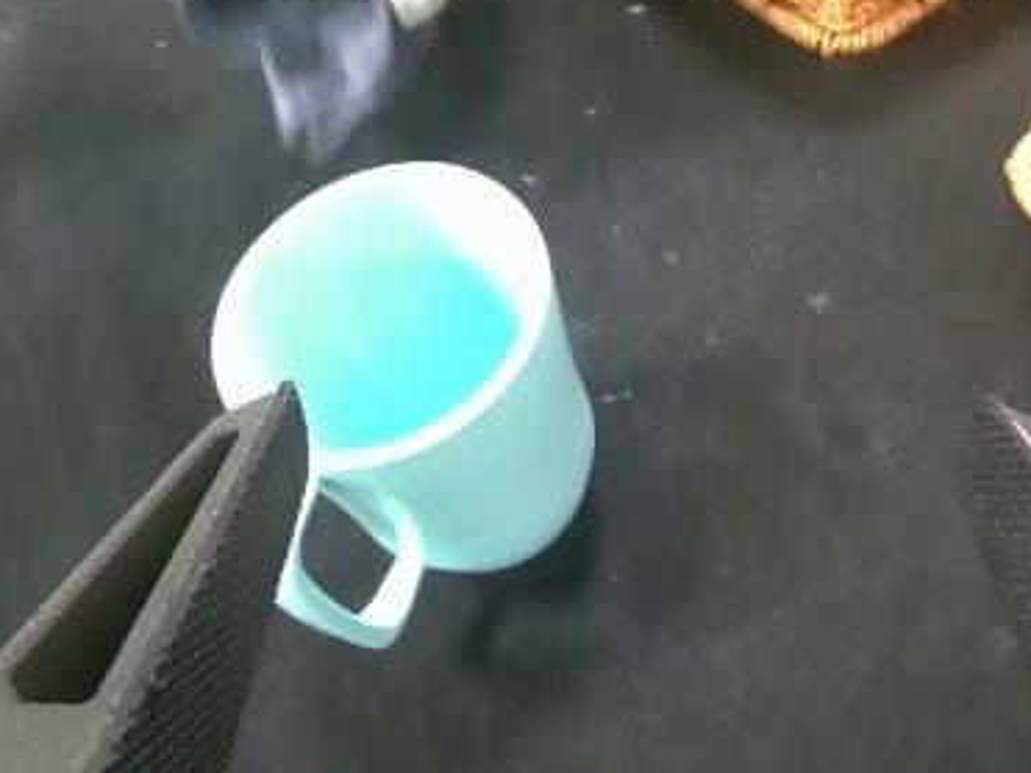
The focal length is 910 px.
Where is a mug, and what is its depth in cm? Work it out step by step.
Location: (390, 304)
Opposite edges: (344, 180), (451, 569)
Span in the image = √((451 − 344)² + (569 − 180)²) = 403 px
Real span ≈ 10.3 cm
Depth = focal length × real span / span in the image = 910 × 10.3 / 403 = 23.3 cm
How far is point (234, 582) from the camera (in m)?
0.098
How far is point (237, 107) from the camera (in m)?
0.385
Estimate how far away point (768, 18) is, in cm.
34.0
